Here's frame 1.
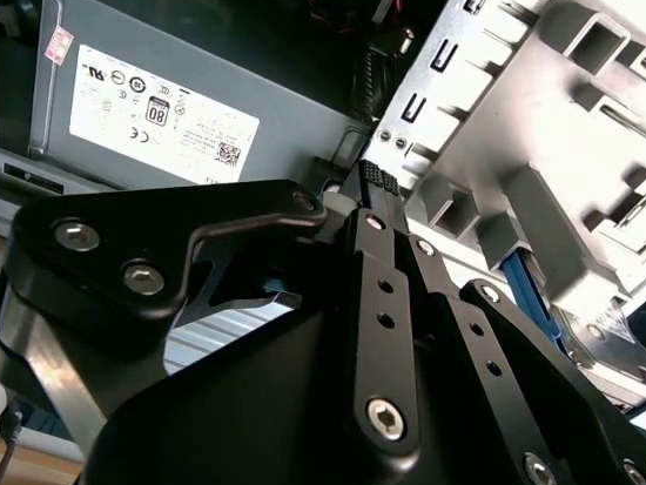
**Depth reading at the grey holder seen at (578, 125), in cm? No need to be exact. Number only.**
34

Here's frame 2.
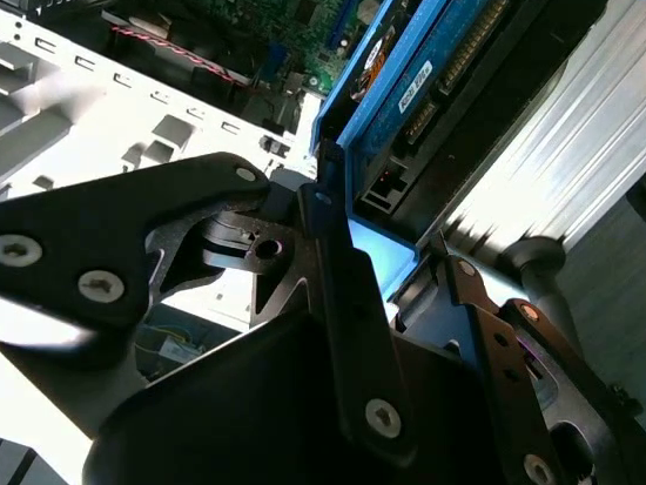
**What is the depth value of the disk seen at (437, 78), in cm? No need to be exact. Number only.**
12

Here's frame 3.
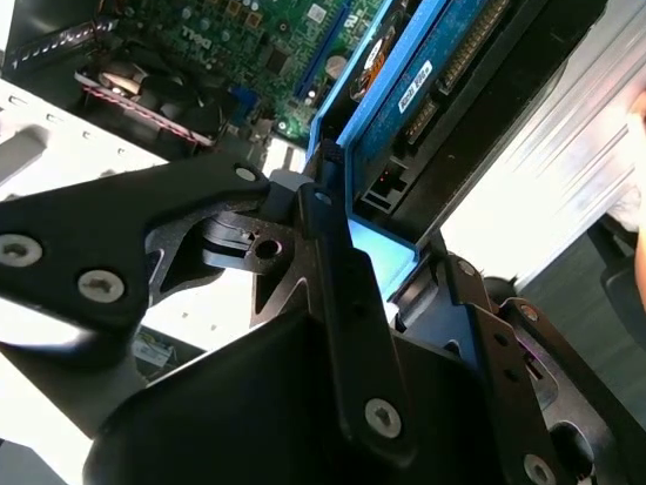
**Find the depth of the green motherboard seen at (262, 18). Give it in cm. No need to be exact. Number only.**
39

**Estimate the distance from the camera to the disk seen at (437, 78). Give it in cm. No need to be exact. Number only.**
12

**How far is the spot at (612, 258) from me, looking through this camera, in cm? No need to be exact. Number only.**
84

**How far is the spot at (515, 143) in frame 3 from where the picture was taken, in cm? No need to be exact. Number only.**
46

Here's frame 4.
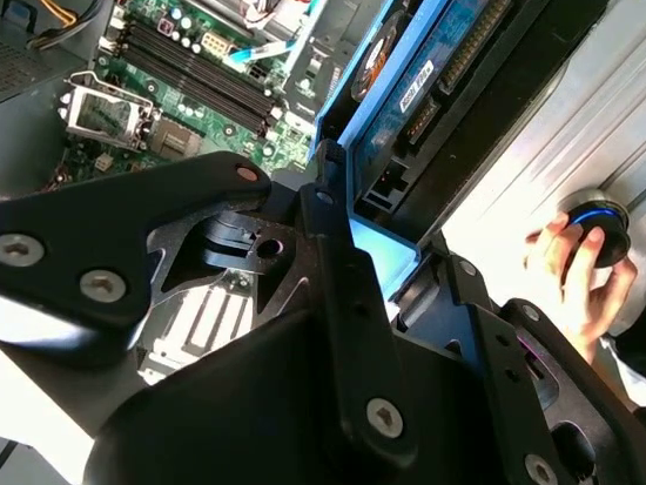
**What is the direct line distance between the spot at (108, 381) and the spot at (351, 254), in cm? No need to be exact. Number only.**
5

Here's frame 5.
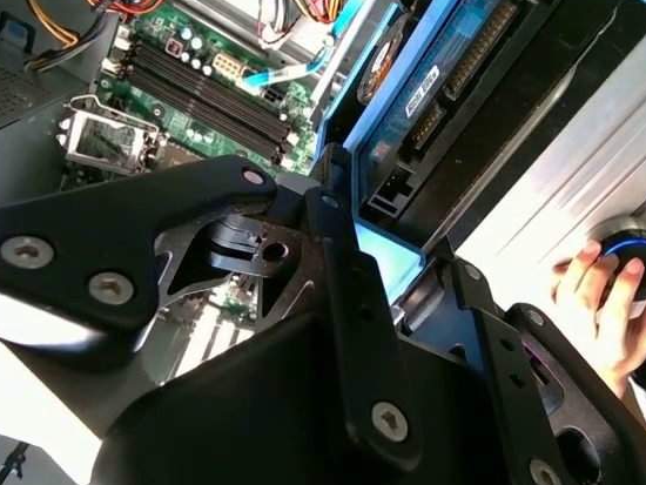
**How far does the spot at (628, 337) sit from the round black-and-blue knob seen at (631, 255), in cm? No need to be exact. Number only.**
9

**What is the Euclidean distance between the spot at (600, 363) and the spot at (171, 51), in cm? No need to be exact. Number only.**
46

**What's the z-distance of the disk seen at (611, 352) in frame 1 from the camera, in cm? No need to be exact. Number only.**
31

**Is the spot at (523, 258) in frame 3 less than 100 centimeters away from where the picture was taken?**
yep

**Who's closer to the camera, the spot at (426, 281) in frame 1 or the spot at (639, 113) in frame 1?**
spot at (426, 281) in frame 1

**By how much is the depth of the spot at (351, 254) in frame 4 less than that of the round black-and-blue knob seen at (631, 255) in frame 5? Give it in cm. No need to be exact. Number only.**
29

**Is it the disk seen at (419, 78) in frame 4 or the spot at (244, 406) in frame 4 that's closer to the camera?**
spot at (244, 406) in frame 4

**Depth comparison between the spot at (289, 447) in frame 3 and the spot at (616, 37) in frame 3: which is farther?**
spot at (616, 37) in frame 3

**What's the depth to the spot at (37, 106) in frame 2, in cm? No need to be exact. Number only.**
46

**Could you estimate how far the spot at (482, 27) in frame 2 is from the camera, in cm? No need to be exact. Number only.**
11

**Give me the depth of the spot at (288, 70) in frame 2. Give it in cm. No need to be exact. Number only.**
40

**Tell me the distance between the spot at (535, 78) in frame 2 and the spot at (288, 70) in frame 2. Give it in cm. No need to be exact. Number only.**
32

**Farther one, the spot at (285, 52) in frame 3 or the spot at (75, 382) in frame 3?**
spot at (285, 52) in frame 3

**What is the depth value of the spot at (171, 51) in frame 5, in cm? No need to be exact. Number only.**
34

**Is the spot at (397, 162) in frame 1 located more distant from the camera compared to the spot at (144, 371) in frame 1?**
yep

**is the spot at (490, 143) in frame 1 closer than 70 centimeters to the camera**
yep

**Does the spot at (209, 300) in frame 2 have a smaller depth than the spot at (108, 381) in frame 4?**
nope

